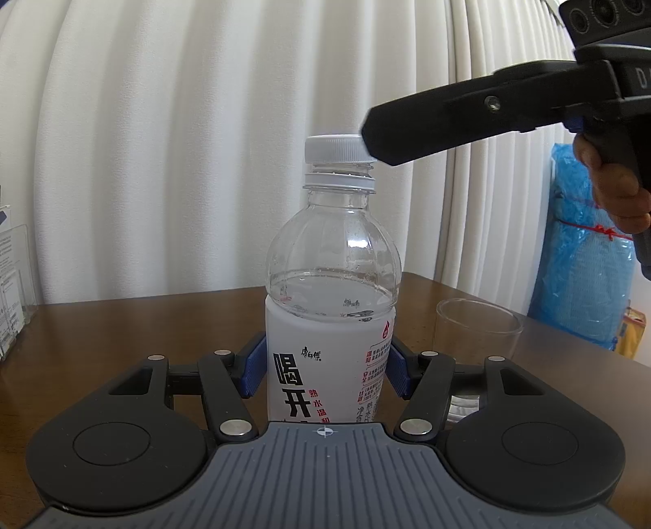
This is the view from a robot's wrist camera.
The white ribbed screw cap — depth? Don't guess: give "None" if it isn't shown. -> 99 mm
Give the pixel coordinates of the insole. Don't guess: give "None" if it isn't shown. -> None
Please report the distance between the lens and pixel (302, 348). -> 110 mm
